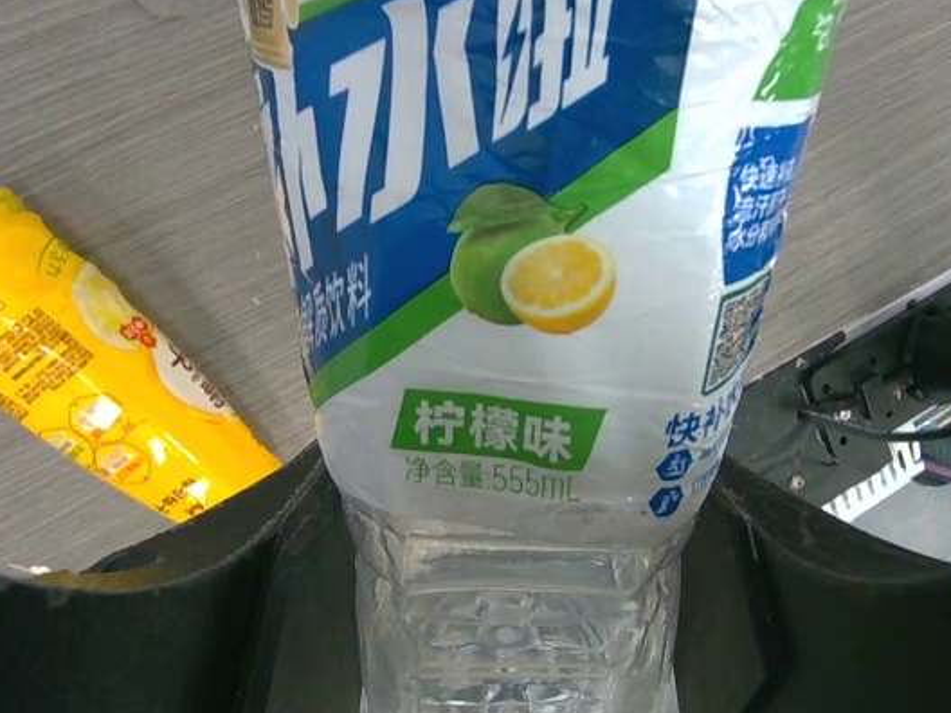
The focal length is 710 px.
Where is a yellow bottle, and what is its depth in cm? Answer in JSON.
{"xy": [54, 348], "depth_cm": 27.6}
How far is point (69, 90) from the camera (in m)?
0.32
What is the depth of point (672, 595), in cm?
10.2
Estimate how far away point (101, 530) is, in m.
0.35
